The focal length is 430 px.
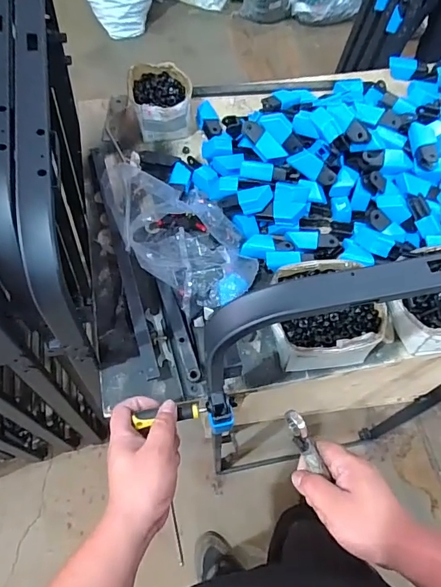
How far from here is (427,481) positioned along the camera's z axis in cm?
124.6

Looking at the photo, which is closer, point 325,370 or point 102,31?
point 325,370

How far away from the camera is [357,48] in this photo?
1083mm

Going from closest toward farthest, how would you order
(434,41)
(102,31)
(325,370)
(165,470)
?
1. (165,470)
2. (325,370)
3. (434,41)
4. (102,31)

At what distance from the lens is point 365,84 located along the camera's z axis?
0.886 m

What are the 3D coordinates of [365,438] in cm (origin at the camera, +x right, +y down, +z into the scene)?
(43.1, 43.3, 127.3)

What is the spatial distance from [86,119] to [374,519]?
80.7cm

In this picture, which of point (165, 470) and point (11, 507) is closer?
point (165, 470)

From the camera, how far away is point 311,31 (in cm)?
223.5

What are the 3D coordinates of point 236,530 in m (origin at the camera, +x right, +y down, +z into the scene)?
(0.043, 0.667, 1.198)

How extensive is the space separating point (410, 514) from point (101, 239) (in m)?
1.150

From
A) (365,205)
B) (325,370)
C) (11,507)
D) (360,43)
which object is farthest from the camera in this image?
(11,507)

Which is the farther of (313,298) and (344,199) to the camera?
(344,199)

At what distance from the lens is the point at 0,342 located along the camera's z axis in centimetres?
47.0

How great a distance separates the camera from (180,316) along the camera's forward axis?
25.29 inches

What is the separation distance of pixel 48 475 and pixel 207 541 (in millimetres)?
483

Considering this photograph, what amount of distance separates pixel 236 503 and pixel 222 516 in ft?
0.167

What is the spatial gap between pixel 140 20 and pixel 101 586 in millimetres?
2444

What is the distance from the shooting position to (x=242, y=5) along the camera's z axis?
7.746 feet

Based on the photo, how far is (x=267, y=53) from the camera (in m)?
2.280

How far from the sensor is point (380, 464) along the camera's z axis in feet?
4.156

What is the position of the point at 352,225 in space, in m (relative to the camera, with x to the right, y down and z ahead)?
(0.225, -0.115, 0.726)

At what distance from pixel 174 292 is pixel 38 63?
34.1 cm
